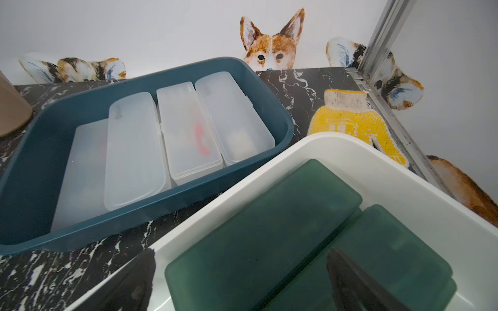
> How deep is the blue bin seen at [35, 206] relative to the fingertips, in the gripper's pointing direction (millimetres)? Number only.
98
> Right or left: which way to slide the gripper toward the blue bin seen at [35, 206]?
left
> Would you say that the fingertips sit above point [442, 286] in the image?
yes
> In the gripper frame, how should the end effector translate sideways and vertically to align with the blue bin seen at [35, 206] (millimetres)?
249 left and 55 down
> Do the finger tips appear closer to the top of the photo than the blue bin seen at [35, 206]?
no
